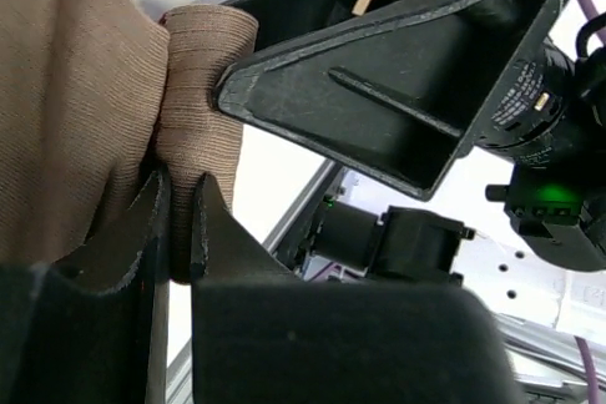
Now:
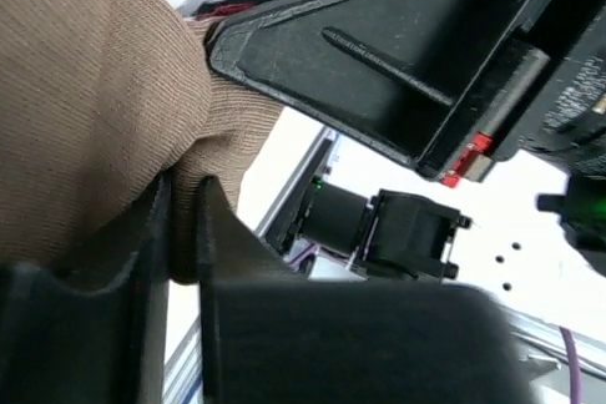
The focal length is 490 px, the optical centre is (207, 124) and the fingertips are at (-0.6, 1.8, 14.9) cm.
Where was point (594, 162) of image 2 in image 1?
[537, 156]
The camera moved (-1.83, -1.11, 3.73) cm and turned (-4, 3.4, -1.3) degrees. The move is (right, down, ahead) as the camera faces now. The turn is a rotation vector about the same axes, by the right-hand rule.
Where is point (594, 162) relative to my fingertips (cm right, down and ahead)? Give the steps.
Match in image 1: (537, 156)
Lens distortion: small
Without the rotation = (537, 156) rotated by (4, -3.4, 1.3) degrees = (495, 128)
Shift in x = 495 - 594 = -99 px
Pixels from centre = 495 - 207 = 288 px
Depth = (focal length × move right - pixels from centre × move ahead) / shift = (490 × (-1.83) - 288 × 3.73) / (-99) = (-896.7 - 1074.24) / (-99) = -1970.94 / (-99) = 19.9 cm
Right of the camera ≈ 15.9 cm
Down from the camera ≈ 1.6 cm
From the fingertips = (right, down, depth) - fingertips = (15.9, 1.6, 19.9) - (-0.6, 1.8, 14.9) = (16.5, -0.2, 5.0) cm
Is that point where the fingertips would close? no
